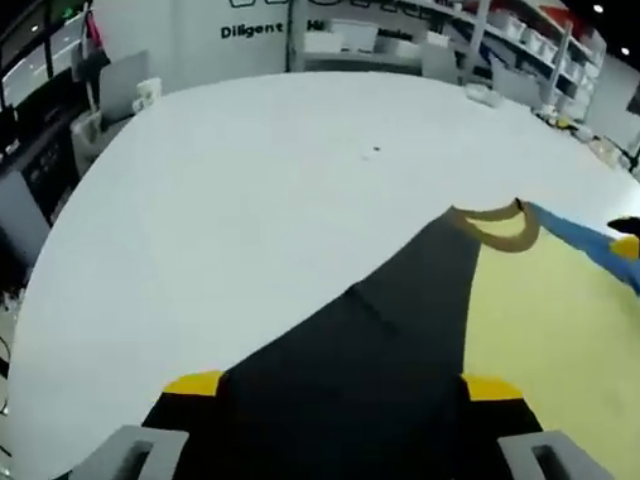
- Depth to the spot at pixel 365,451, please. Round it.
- I'd estimate 11 centimetres.
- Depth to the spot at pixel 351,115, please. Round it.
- I'd estimate 44 centimetres.
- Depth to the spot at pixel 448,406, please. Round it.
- I'd estimate 12 centimetres.
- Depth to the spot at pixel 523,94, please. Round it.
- I'd estimate 102 centimetres.
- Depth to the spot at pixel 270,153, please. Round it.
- I'd estimate 33 centimetres.
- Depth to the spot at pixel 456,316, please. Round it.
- I'd estimate 17 centimetres.
